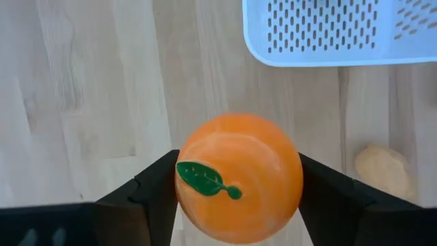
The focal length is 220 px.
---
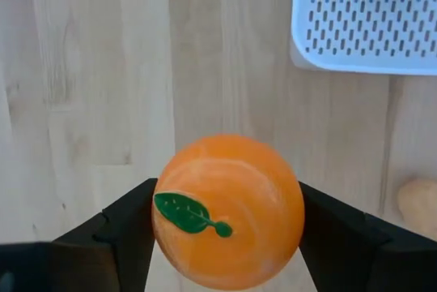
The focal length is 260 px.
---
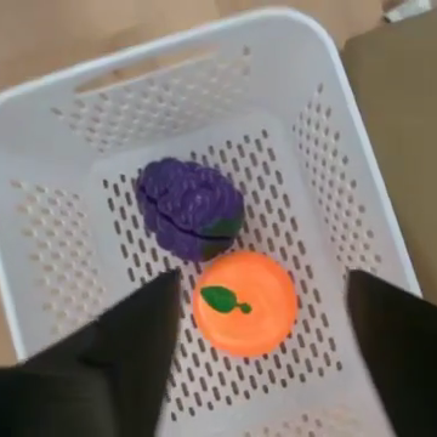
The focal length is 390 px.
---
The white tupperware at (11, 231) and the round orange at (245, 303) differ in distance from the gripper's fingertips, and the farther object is the white tupperware.
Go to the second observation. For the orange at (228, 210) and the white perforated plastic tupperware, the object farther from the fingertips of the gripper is the white perforated plastic tupperware.
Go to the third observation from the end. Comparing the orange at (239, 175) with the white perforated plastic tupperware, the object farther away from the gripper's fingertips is the white perforated plastic tupperware.
